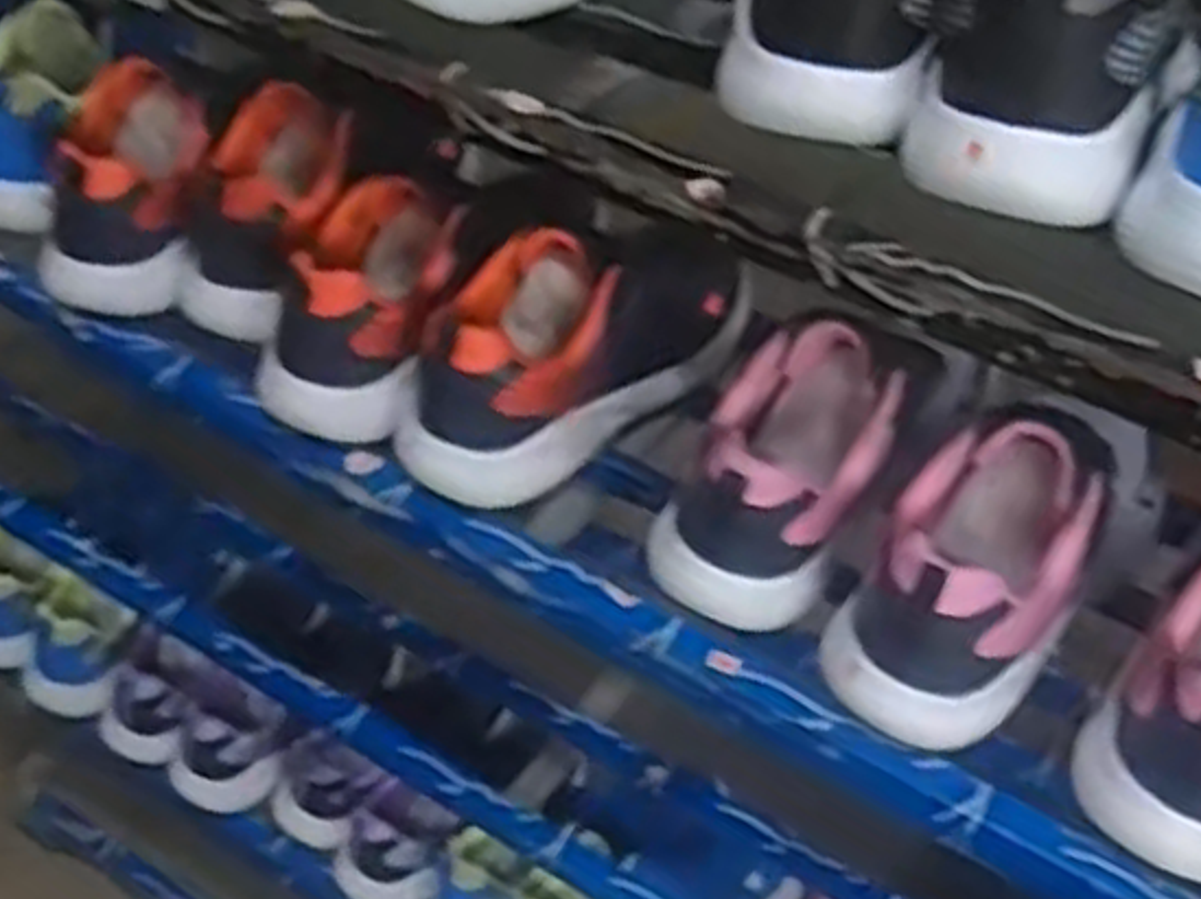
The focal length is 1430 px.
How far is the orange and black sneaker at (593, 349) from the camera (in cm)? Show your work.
Edge pixels: (405, 468), (719, 243)
True size across the line of sight ≈ 20.4 cm
Size in the image = √((719 - 405)² + (468 - 243)²) = 386 px
Depth = focal length · true size / size in the image = 1430 · 20.4 / 386 = 75.6 cm
